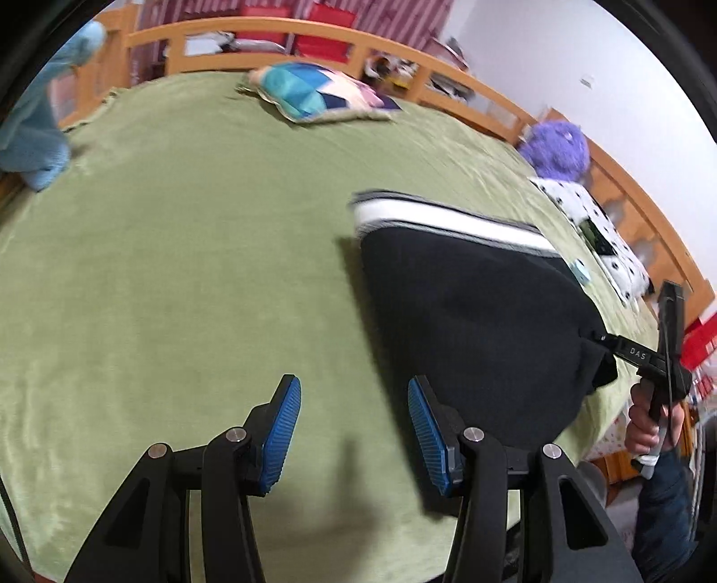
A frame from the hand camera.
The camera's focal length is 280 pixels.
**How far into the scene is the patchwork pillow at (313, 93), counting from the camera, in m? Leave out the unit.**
0.435

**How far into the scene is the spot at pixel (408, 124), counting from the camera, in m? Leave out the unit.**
0.680

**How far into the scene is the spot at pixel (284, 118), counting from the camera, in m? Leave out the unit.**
0.471

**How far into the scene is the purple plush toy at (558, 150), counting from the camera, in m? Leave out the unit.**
0.881

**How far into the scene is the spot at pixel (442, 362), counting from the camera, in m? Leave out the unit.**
0.196

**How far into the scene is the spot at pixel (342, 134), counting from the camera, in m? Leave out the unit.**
0.488

